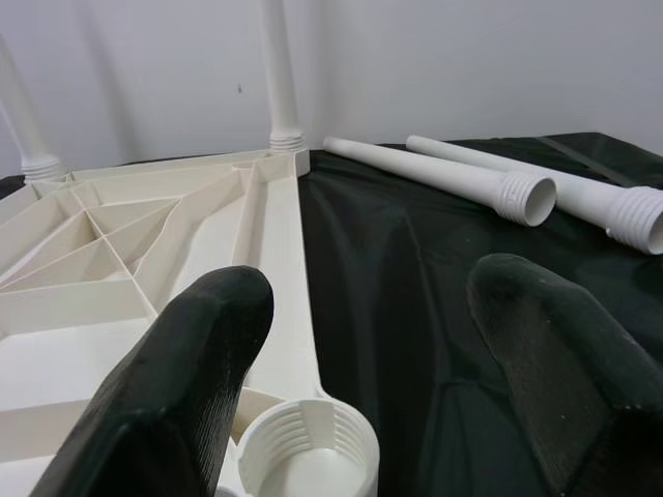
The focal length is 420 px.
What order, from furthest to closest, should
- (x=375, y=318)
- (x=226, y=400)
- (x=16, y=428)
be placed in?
1. (x=375, y=318)
2. (x=16, y=428)
3. (x=226, y=400)

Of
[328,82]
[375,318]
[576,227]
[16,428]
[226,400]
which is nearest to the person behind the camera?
[226,400]

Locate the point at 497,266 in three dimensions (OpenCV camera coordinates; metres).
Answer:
(0.034, 0.004, 0.089)

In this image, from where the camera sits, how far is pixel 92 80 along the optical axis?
0.65 meters

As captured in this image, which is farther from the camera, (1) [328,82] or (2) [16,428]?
(1) [328,82]

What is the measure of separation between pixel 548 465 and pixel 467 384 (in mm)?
145

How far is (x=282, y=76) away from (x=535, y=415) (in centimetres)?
52.4

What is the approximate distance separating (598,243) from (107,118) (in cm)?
70.2

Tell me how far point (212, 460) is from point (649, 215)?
1.124 feet

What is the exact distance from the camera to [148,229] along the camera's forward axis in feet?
1.34

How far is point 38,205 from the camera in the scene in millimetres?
467

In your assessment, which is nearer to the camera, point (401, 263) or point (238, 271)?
point (238, 271)

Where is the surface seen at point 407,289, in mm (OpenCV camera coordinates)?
(49, 30, 292)

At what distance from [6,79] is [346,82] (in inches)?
16.84

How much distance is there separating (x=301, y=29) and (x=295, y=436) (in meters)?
0.58

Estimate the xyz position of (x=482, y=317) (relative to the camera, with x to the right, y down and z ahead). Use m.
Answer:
(0.033, 0.016, 0.095)

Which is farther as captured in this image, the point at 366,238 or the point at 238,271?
the point at 366,238

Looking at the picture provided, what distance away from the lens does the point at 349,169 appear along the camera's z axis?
1.843 ft

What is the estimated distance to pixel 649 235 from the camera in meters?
0.30

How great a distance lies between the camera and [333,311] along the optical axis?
275 mm

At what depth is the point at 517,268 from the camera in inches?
3.36

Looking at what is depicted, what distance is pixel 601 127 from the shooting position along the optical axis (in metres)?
0.64

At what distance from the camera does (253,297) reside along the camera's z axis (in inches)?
3.44
